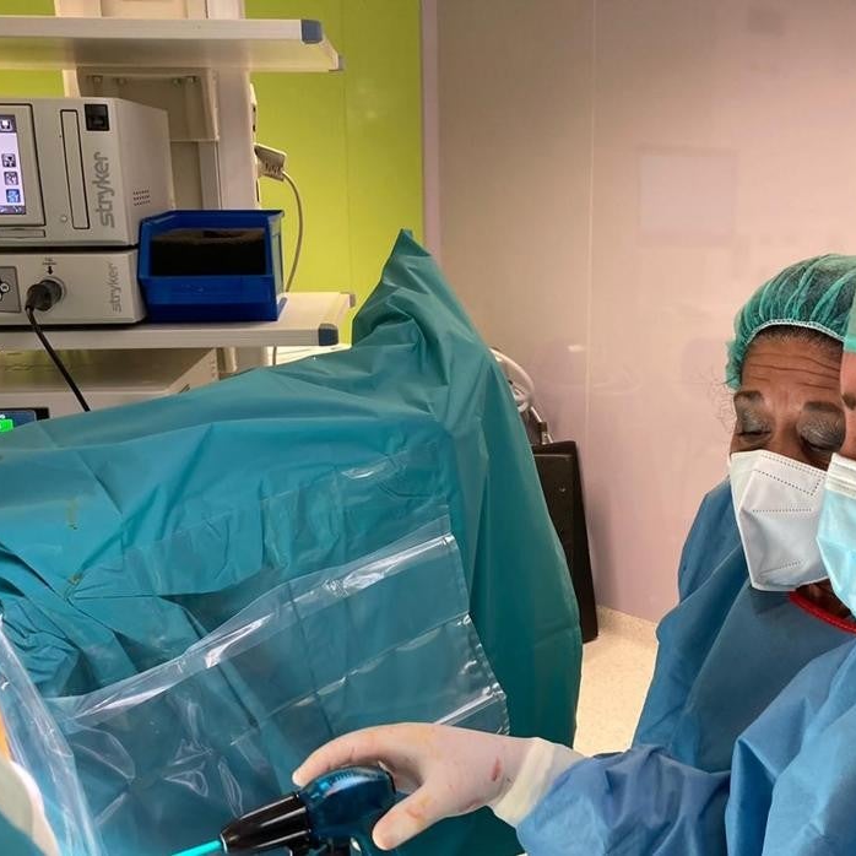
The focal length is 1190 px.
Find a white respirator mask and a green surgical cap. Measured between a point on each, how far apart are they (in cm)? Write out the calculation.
White respirator mask: pixel (778, 518), depth ~ 94.5 cm
Green surgical cap: pixel (796, 305), depth ~ 96.9 cm
Difference in the image plane ~ 17.3 cm
Depth difference = 96.9 - 94.5 = 2.4 cm
Total distance = sqrt(difference in the image plane**2 + depth difference**2) = sqrt(17.3**2 + 2.4**2) = 17.5 cm
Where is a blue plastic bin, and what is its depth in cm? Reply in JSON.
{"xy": [212, 266], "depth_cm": 119.5}
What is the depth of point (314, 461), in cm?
90.5
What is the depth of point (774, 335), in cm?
99.3
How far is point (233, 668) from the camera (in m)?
0.838
